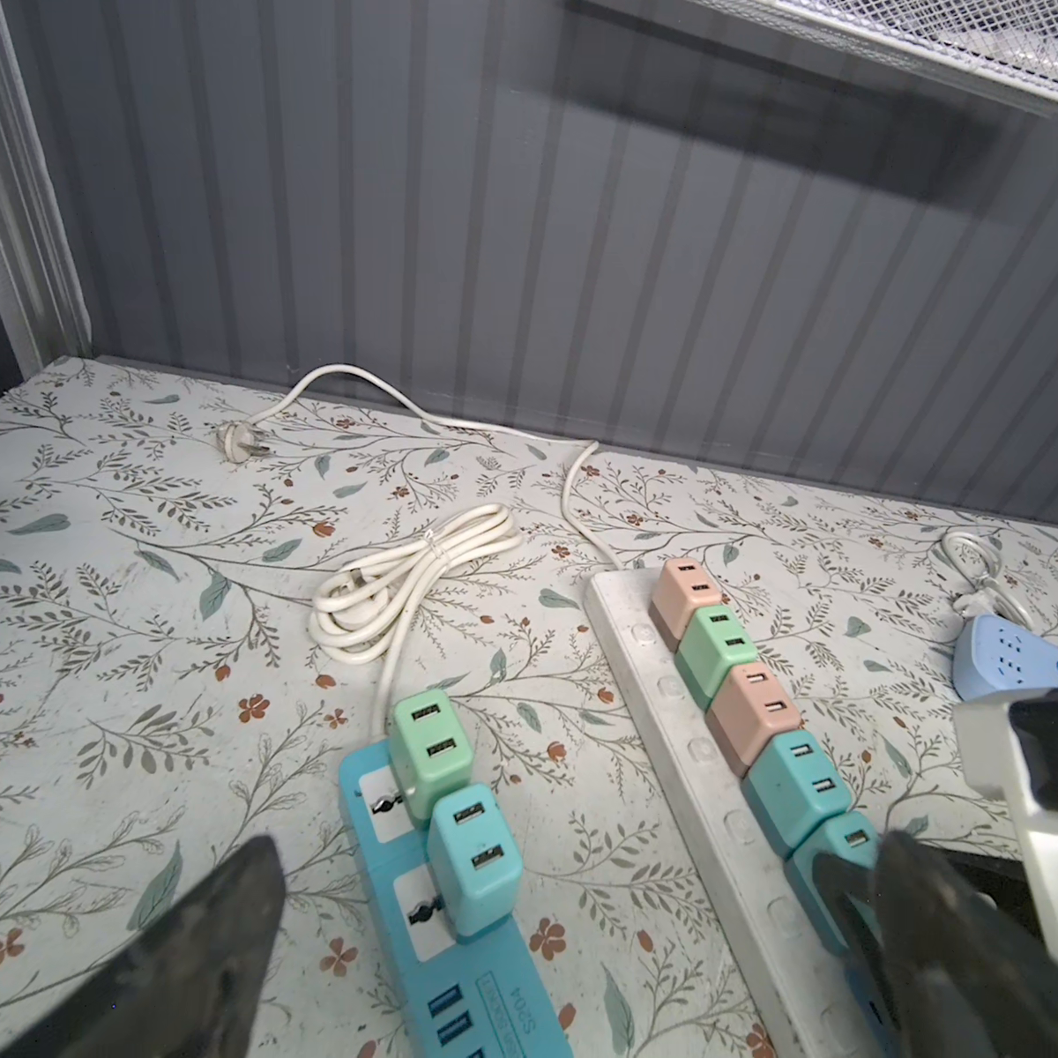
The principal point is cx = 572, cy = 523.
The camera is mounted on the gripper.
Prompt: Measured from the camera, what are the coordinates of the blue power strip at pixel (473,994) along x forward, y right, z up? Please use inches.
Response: (9.2, -1.6, -6.8)

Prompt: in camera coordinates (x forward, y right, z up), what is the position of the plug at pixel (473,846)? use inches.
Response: (9.2, -1.6, -4.6)

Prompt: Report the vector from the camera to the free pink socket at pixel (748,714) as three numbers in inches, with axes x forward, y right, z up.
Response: (12.5, 3.6, -3.6)

